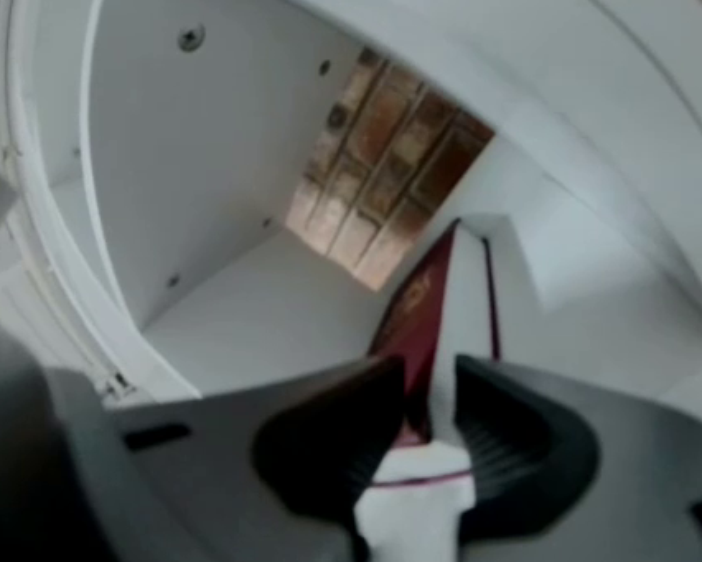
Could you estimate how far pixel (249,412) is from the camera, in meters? It's about 0.06 meters away.
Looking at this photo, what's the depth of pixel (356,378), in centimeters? 9 centimeters from the camera.
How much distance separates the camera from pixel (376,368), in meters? Around 0.10 meters.
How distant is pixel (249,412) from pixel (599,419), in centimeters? Somewhere around 9 centimeters.
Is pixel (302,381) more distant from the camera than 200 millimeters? No.
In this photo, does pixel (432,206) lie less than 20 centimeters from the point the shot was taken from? No.
